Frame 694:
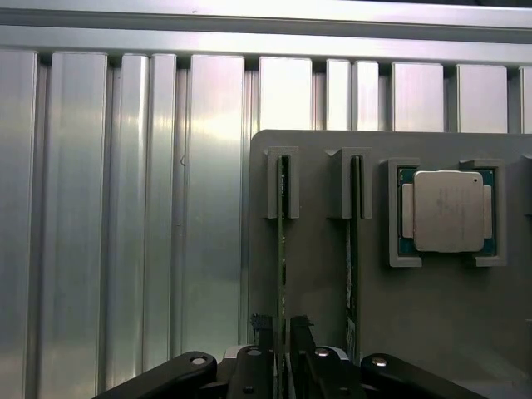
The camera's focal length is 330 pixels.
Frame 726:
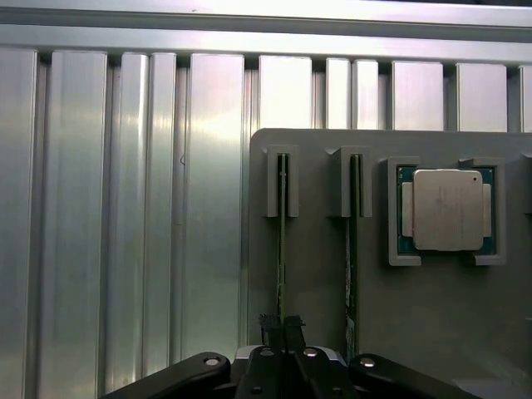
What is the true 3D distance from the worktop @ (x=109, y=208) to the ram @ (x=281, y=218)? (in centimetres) 10 centimeters
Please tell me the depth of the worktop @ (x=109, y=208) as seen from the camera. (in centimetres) 19 centimeters
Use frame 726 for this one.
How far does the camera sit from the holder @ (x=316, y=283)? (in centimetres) 18 centimeters
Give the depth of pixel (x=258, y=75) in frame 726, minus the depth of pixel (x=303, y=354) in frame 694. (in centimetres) 8 centimeters
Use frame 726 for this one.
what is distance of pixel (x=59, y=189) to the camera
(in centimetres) 18 centimeters
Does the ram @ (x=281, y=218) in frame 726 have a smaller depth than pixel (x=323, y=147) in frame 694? yes
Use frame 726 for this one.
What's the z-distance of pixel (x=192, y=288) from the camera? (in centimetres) 18 centimeters
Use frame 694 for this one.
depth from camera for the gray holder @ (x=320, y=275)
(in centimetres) 18 centimeters
